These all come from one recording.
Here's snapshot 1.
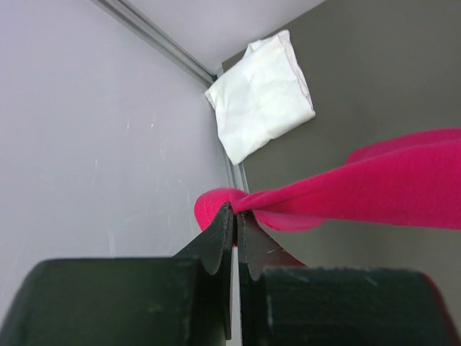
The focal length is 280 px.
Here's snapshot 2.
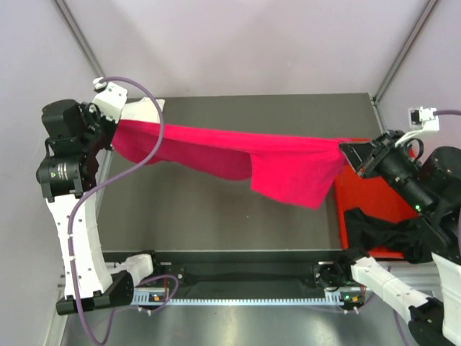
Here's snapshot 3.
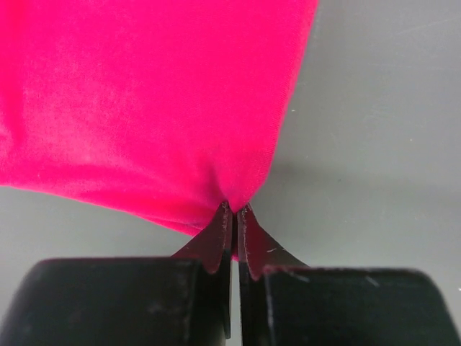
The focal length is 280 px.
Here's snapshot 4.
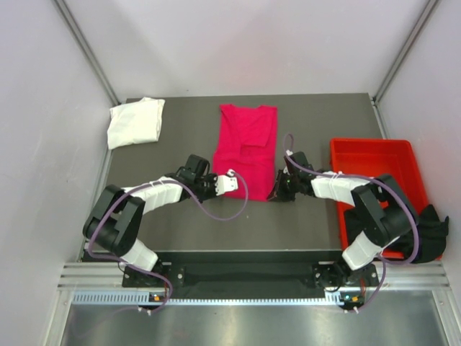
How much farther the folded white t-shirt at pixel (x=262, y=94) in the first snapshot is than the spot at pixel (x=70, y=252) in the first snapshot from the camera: 0.278m.
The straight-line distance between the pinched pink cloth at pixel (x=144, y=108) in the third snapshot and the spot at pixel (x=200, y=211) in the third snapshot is 0.059m.
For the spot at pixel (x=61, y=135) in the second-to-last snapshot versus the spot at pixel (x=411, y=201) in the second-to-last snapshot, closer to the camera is the spot at pixel (x=411, y=201) in the second-to-last snapshot.
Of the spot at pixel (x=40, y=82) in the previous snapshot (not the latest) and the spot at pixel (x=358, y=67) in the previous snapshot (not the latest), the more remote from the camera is the spot at pixel (x=40, y=82) in the previous snapshot (not the latest).
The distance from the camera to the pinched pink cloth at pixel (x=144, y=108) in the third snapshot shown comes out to 0.139m.
